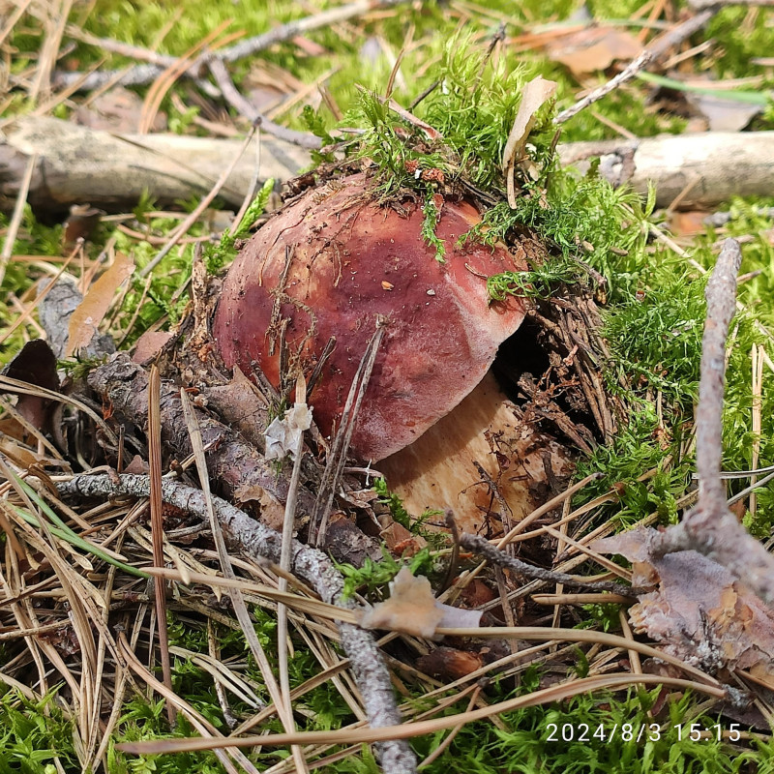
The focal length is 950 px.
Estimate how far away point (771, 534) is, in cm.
20.4
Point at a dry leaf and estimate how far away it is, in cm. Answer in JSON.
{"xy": [524, 128], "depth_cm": 21.5}
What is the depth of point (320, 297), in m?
0.202
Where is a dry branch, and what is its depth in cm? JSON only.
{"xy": [220, 449], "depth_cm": 20.6}
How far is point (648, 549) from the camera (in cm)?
18.8
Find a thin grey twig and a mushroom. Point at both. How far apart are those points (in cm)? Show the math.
Thin grey twig: at (343, 437), depth: about 19.8 cm
Mushroom: at (416, 350), depth: about 19.8 cm
Difference in the image plane: about 2.4 cm
Depth difference = 19.8 - 19.8 = 0.0 cm
Distance = sqrt(difference in the image plane^2 + depth difference^2) = sqrt(2.4^2 + 0.0^2) = 2.4 cm
